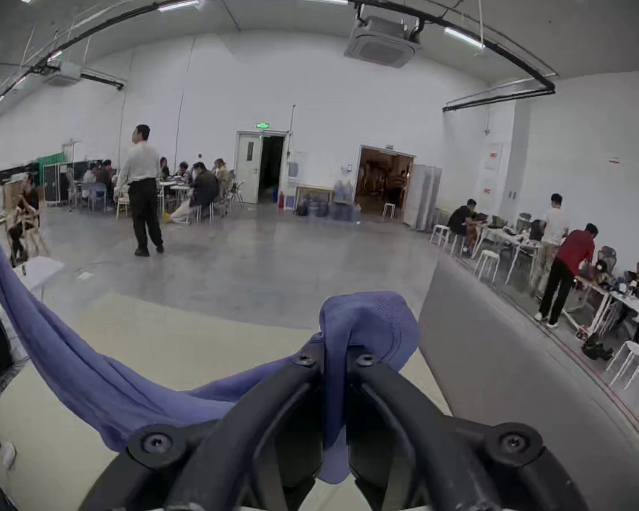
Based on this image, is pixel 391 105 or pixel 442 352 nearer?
pixel 442 352

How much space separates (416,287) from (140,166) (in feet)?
12.363

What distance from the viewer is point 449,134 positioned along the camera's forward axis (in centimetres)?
545.1

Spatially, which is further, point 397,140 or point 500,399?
point 397,140

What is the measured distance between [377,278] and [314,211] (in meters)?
3.327

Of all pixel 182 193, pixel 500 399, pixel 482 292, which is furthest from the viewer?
pixel 182 193

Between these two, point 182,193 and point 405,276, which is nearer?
point 405,276

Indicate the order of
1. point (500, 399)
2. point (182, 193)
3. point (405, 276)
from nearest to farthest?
point (500, 399), point (405, 276), point (182, 193)

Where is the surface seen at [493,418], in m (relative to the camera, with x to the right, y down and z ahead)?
(0.565, 0.559, 0.548)

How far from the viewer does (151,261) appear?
2.665m

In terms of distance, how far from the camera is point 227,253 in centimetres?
329.4

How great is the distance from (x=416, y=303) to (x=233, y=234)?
3.106 m

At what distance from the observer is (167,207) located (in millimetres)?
4586

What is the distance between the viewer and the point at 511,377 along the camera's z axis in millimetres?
535

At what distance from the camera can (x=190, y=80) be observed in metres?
4.812

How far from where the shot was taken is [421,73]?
4845 millimetres

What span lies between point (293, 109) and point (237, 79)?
1789 mm

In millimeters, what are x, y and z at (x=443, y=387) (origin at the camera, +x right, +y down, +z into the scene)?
(535, 591, 875)

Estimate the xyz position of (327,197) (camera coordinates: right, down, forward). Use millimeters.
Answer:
(192, -1491, 6115)

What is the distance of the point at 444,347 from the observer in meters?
0.942

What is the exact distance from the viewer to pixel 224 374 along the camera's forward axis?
89.5 centimetres

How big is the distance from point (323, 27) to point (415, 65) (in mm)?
2619

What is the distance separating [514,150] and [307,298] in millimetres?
6281
